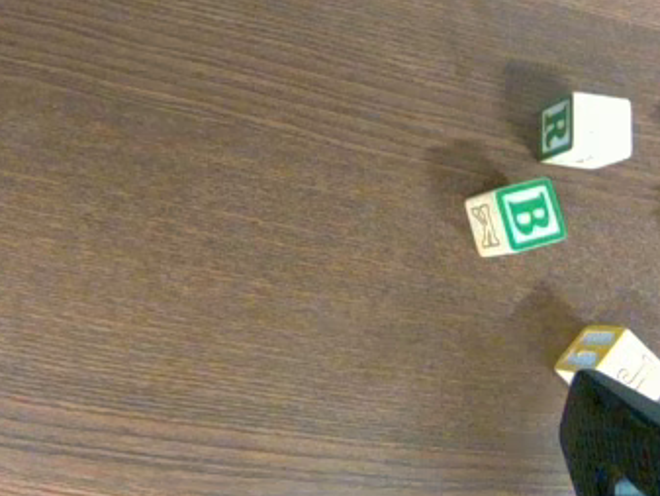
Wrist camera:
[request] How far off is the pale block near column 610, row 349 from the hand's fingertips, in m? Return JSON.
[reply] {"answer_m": 0.256}
